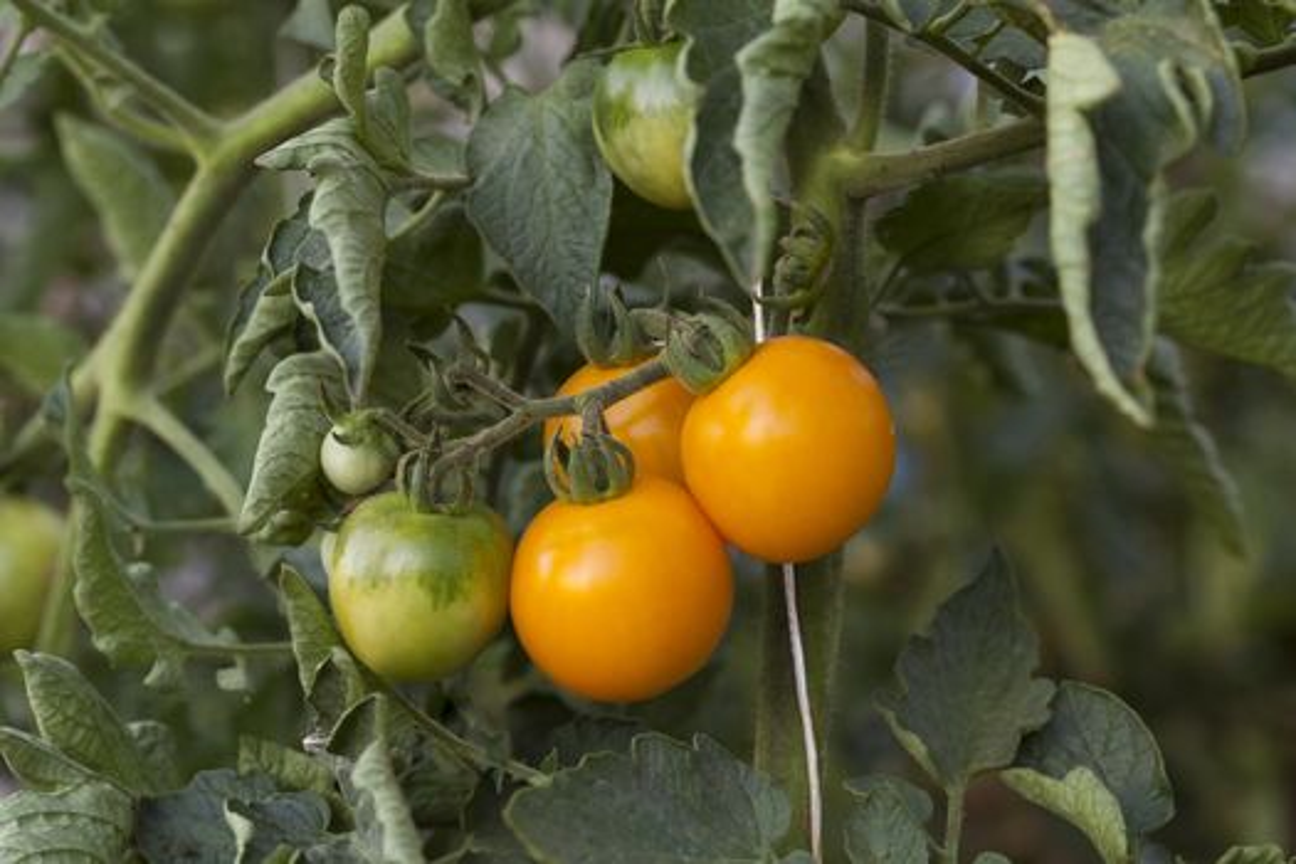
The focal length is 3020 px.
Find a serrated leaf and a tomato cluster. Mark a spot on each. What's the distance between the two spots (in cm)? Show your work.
Serrated leaf: pixel (544, 188), depth ≈ 63.3 cm
Tomato cluster: pixel (643, 534), depth ≈ 59.5 cm
Gap in the image plane ≈ 7.4 cm
Depth gap = 63.3 - 59.5 = 3.8 cm
Straight-line distance = sqrt(gap in the image plane^2 + depth gap^2) = sqrt(7.4^2 + 3.8^2) = 8.3 cm
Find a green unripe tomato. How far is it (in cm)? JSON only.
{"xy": [418, 586], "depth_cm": 60.2}
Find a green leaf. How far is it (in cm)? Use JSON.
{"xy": [346, 233], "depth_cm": 58.5}
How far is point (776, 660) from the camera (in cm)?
64.3
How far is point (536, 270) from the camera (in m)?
0.63
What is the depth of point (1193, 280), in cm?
72.3
